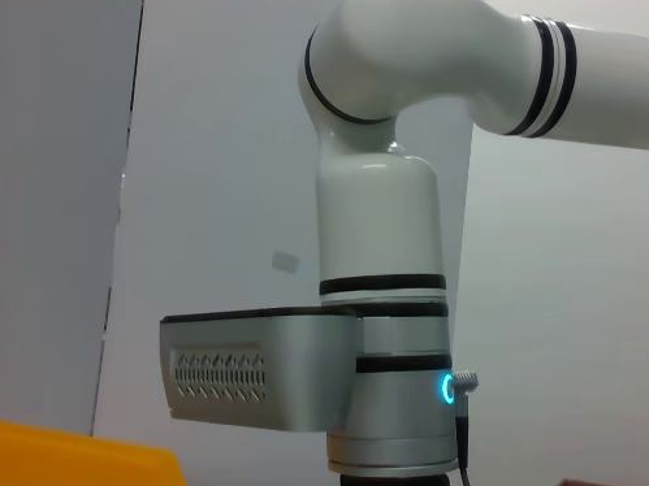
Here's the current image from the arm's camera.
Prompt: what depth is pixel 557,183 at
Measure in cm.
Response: The depth is 238.0 centimetres.

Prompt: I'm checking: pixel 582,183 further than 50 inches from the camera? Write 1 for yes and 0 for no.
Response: 1

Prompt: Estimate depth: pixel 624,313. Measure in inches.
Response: Its depth is about 93.8 inches.

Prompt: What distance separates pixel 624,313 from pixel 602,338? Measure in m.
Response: approx 0.096 metres

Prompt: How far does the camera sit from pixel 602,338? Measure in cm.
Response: Looks like 240.3 centimetres.

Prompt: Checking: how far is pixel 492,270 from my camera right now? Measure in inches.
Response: Its depth is about 95.0 inches.

